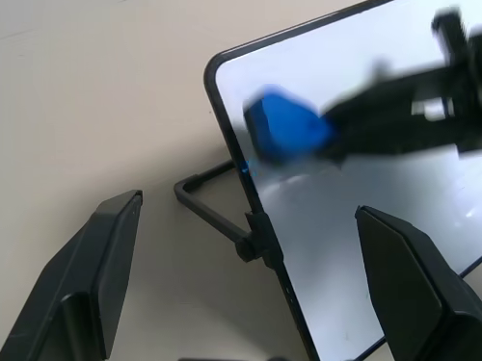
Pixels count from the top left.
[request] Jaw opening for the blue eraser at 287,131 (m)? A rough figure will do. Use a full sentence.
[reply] A grasp on the blue eraser at 287,131 requires a jaw opening of about 0.04 m.
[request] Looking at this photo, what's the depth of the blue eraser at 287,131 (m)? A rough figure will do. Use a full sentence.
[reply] The distance between the lens and the blue eraser at 287,131 is 0.19 m.
